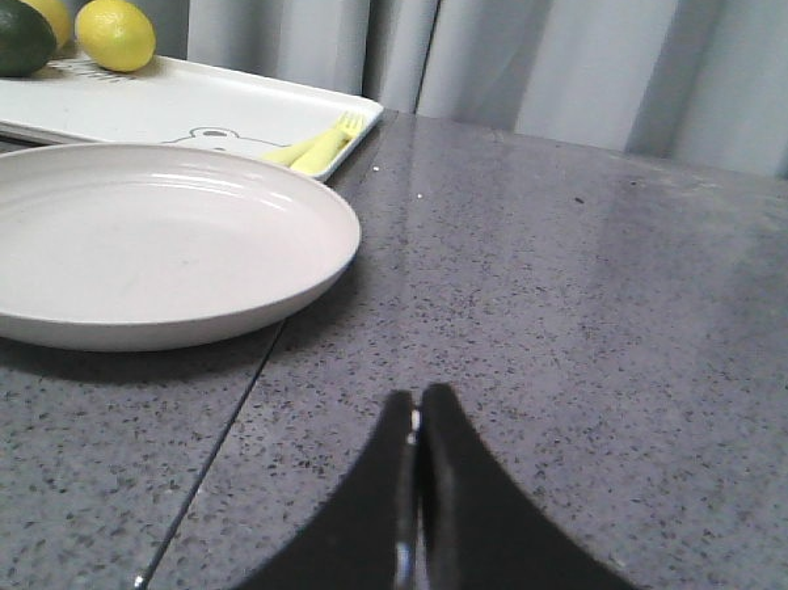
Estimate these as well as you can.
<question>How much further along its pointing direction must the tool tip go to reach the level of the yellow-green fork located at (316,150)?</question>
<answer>0.390 m</answer>
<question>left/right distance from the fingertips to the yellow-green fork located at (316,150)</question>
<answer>0.076 m left</answer>
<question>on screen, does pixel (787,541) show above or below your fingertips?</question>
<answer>below</answer>
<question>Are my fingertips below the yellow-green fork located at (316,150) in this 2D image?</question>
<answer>yes</answer>
